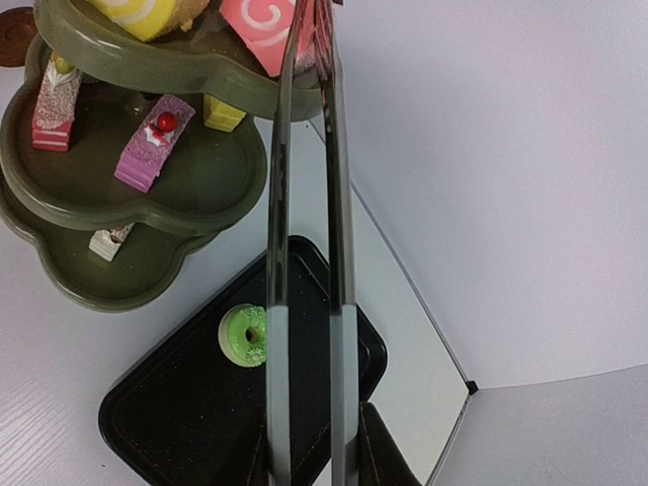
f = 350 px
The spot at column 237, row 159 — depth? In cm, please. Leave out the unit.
28.2
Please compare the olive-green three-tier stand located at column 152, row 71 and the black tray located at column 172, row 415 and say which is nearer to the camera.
olive-green three-tier stand
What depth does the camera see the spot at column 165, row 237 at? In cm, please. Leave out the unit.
35.5
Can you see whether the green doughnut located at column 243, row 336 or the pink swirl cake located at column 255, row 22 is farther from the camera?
green doughnut
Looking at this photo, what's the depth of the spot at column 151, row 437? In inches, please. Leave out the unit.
11.1
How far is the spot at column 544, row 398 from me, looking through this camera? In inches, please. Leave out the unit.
21.3
